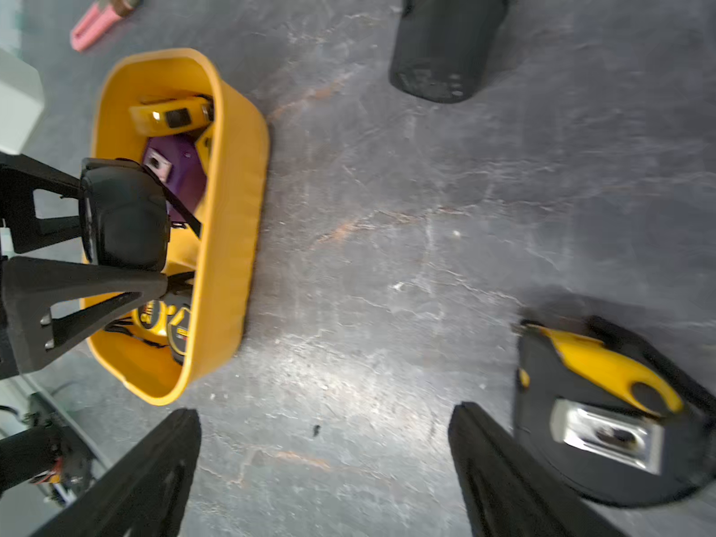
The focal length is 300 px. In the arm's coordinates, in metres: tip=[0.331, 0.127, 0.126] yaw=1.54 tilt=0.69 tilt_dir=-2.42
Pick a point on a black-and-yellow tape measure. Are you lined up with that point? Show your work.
Black-and-yellow tape measure: at (611, 410)
Spot straight below the gripper: (414, 347)
Error right in the image ≈ 0.089 m
Error up in the image ≈ -0.006 m
Image right, in the arm's axes = (cos(yaw), sin(yaw)) = (cos(1.54), sin(1.54)) = (0.031, 1.000)
Image up, in the arm's axes = (-sin(yaw), cos(yaw)) = (-1.000, 0.031)
Move = error right × image right + error up × image up = 0.089 × (0.031, 1.000) + (-0.006) × (-1.000, 0.031) = (0.009, 0.089) m
New position = tip + move = (0.331, 0.127) + (0.009, 0.089) = (0.340, 0.216) m
Length of the move = √(0.009² + 0.089²) = 0.089 m
Lined up (within 0.02 m)? 0.089 ≥ 0.02, so no
